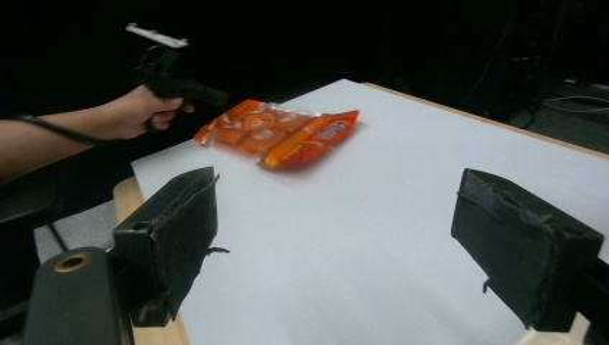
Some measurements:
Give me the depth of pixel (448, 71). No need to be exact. 1.45 m
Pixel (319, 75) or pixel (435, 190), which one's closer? pixel (435, 190)
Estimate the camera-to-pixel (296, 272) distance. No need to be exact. 0.32 m
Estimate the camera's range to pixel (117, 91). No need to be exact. 1.09 m
